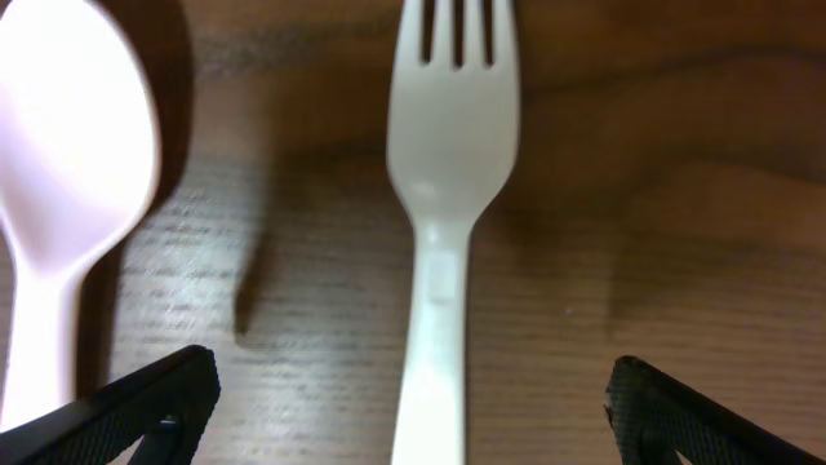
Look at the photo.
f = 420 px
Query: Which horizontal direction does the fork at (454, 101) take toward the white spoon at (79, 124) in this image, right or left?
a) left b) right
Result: a)
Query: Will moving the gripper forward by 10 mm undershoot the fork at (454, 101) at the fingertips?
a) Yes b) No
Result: a)
